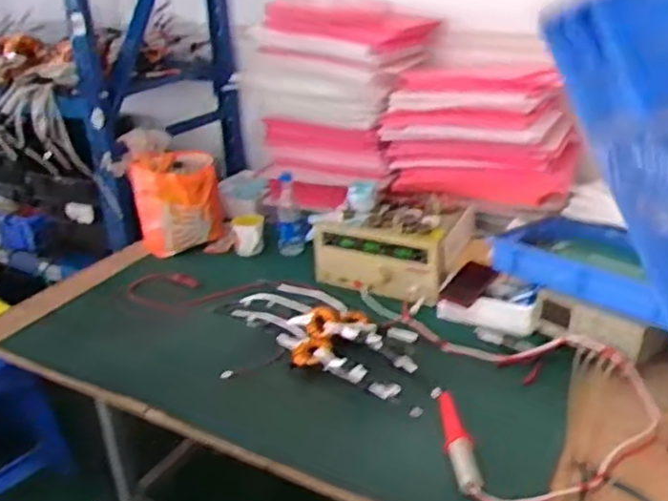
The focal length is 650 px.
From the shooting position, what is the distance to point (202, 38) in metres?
2.327

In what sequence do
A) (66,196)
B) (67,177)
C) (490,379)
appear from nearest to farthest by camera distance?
(490,379) < (67,177) < (66,196)

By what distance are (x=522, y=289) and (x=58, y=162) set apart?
1304 millimetres

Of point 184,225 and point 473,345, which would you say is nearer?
point 473,345

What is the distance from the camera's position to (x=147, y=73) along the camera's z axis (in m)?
2.062

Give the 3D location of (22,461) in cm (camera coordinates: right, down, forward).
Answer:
(-83.8, 56.7, 174.7)

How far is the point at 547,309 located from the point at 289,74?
111.6 centimetres

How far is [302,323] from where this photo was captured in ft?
4.646

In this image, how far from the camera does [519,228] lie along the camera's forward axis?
4.852 ft

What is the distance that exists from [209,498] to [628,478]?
1.204 metres

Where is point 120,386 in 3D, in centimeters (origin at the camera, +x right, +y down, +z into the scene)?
(-50.9, 32.3, 155.1)

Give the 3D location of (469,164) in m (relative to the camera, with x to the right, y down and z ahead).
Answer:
(0.342, -0.218, 1.660)

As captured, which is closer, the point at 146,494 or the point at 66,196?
the point at 146,494

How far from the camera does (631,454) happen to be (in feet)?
3.593

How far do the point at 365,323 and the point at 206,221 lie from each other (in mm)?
650

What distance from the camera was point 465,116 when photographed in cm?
159.9

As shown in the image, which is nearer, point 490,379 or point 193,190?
point 490,379

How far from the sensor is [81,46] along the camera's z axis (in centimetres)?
187.0

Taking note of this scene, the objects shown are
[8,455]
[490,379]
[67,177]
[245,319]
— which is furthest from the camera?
[67,177]

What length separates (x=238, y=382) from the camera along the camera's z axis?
4.401 ft

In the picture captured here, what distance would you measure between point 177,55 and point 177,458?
1305mm

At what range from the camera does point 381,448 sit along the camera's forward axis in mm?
1194

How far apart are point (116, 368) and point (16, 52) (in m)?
1.019
